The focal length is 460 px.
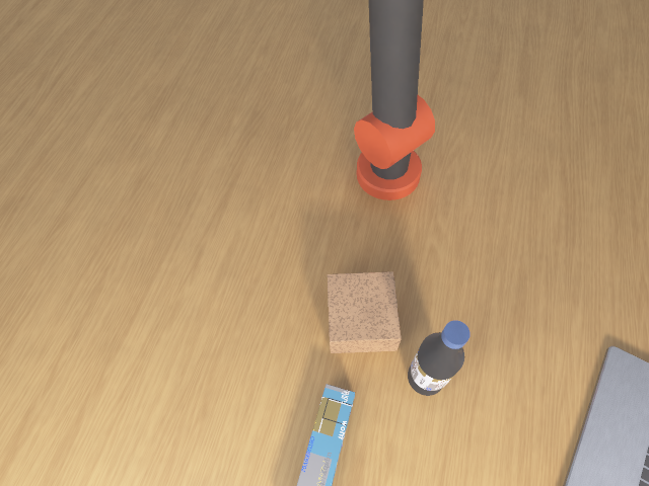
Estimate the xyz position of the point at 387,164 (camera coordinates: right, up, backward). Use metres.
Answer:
(0.111, 0.138, -0.803)

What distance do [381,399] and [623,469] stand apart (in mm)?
353

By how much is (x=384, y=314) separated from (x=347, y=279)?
84mm

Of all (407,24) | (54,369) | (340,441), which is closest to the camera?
(407,24)

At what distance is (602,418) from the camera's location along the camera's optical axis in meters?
0.690

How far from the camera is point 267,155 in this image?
3.199 ft

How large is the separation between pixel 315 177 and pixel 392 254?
0.232 meters

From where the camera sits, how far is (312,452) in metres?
0.661

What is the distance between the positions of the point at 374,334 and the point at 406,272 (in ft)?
0.547

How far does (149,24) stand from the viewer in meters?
1.202

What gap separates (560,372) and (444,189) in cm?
38.8

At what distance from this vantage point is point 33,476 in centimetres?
69.1

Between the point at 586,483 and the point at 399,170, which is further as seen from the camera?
the point at 399,170

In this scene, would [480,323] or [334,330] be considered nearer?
[334,330]

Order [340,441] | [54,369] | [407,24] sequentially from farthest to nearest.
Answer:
1. [54,369]
2. [340,441]
3. [407,24]

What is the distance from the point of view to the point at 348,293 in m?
0.743

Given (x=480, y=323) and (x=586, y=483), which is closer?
(x=586, y=483)

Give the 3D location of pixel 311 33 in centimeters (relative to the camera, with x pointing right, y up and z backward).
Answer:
(-3.2, 53.1, -116.1)

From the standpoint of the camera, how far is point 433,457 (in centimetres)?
68.4

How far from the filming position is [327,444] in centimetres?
66.5

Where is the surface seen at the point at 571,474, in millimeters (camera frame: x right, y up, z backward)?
(354, -332, -656)

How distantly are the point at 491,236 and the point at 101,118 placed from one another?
885mm

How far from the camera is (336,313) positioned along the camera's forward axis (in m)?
0.727
